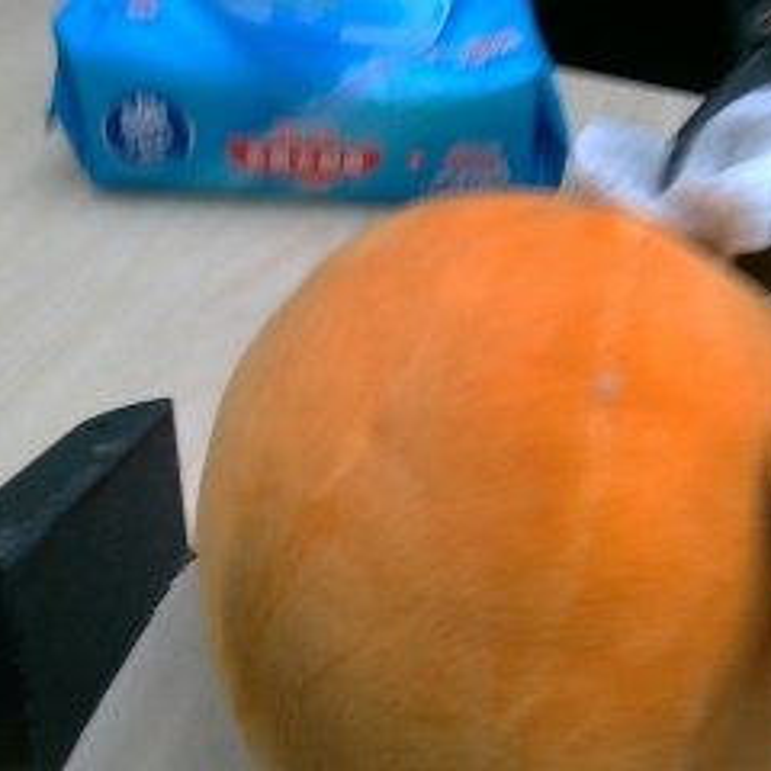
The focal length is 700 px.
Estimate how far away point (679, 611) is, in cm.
8.9
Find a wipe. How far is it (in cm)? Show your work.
Position in the image: (727, 200)
Edges: (724, 110), (769, 244)
Span in pixels = sqrt((769 - 724)^2 + (244 - 110)^2) = 141 px
Real span: about 2.6 cm
Depth = focal length * real span / span in pixels = 700 * 2.6 / 141 = 12.9 cm
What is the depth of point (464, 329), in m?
0.101
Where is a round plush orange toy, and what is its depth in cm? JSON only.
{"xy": [499, 595], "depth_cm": 8.7}
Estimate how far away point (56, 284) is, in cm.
25.5
